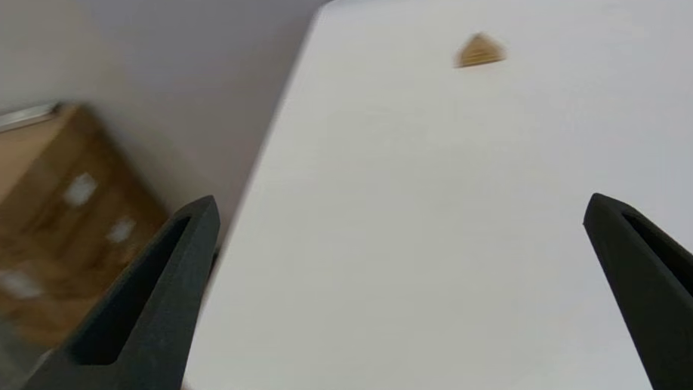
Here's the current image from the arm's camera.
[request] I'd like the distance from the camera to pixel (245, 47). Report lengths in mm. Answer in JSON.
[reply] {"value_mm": 830}
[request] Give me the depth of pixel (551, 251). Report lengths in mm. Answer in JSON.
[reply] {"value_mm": 342}
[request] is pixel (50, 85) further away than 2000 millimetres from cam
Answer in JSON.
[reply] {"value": false}
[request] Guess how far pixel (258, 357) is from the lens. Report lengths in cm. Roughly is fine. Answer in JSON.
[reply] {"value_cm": 35}
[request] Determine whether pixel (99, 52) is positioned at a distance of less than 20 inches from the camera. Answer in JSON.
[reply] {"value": false}
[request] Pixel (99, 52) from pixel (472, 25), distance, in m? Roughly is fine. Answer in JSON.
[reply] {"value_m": 0.72}
